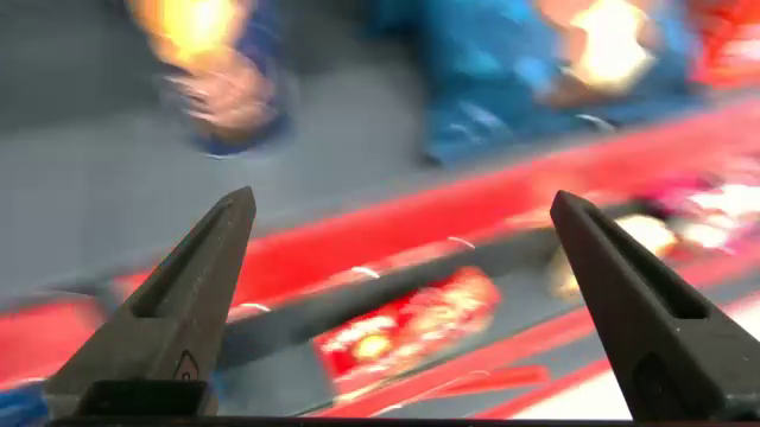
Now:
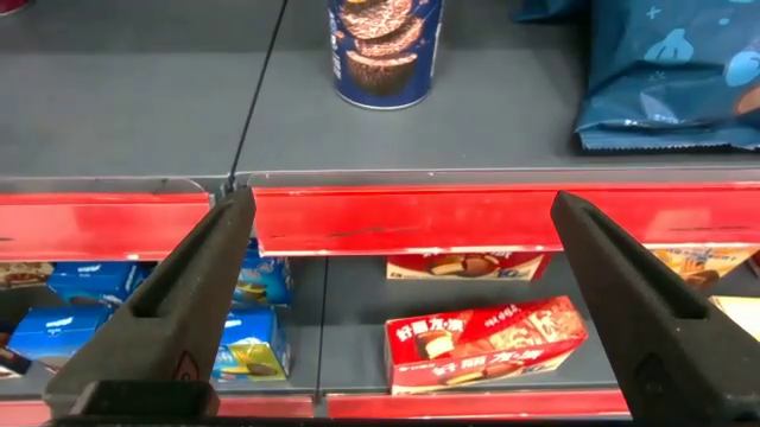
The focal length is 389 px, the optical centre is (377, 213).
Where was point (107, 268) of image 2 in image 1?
out of view
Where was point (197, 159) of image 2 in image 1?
[57, 258]
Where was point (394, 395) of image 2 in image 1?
[344, 403]
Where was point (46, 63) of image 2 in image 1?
out of view
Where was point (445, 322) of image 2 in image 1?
[369, 322]
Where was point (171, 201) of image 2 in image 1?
[37, 311]
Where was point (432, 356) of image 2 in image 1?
[369, 357]
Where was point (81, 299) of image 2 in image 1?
out of view
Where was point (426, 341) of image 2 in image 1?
[359, 344]
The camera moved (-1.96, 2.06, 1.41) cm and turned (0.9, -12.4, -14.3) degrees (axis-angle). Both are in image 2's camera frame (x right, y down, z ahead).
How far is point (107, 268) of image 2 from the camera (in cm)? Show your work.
In image 1: out of view, so can't triangulate
Depth ≈ 51.6 cm
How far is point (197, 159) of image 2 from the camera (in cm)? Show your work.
In image 1: (57, 258)
Lens distortion: small
Corrected for the turn = (57, 258) rotated by (-0.9, 12.4, 14.3) degrees = (176, 198)
Disparity in y = 198 - 159 = 39 px
Pixels from centre = 198 - 213 = -15 px
Depth = (focal length * move down - pixels from centre * move ahead) / disparity = (389 * 2.06 - (-15) * 1.41) / 39 = (801.34 - (-21.15)) / 39 = 822.49 / 39 = 21.1 cm
